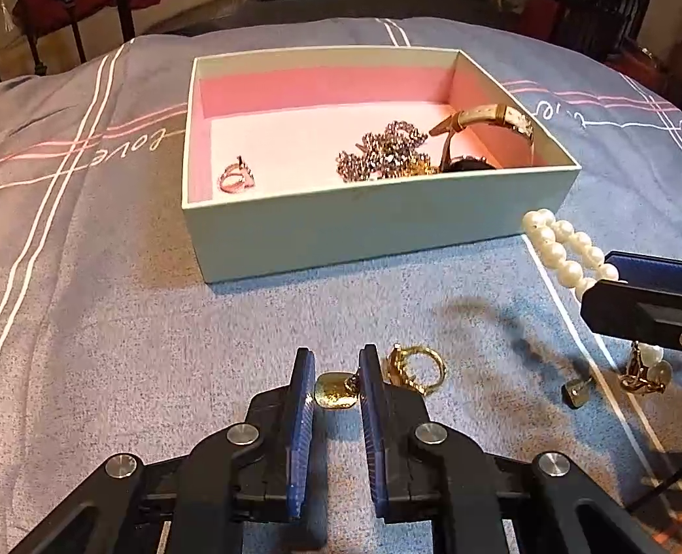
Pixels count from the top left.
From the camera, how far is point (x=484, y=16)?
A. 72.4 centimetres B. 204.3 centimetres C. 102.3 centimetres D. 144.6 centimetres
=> B
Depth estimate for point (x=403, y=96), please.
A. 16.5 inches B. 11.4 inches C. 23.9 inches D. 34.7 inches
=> B
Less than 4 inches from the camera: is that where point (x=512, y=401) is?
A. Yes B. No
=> B
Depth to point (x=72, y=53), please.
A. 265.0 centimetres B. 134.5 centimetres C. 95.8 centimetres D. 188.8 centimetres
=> C
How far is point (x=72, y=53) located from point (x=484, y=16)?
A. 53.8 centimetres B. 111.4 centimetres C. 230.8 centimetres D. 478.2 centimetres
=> C
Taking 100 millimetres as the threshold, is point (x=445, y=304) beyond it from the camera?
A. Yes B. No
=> A
